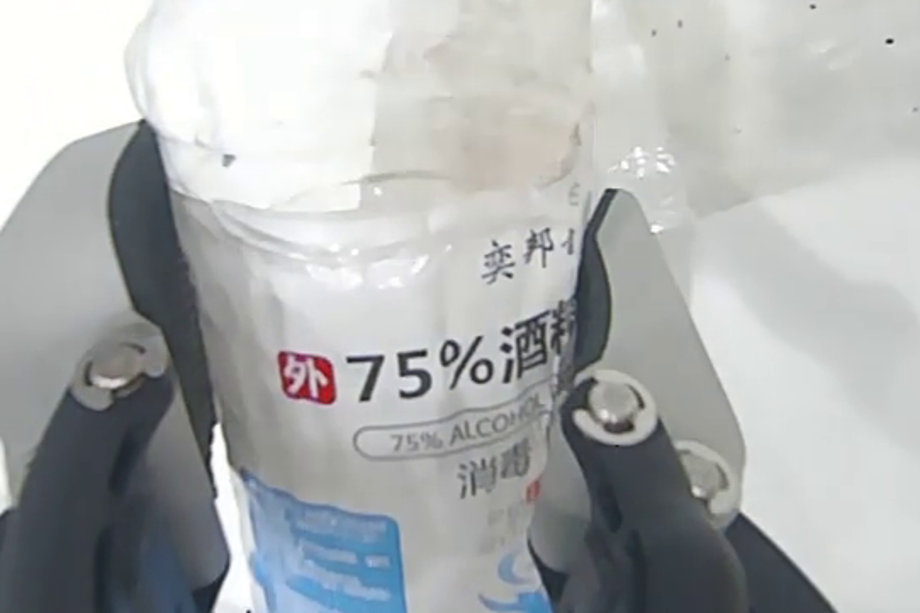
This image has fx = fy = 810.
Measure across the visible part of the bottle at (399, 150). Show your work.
Physical span ≈ 5.3 cm
Edge pixels: (162, 157), (592, 145)
Span in pixels = sqrt((592 - 162)^2 + (157 - 145)^2) = 430 px
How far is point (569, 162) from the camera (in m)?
0.10
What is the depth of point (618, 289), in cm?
10.6
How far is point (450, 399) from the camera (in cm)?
10.2
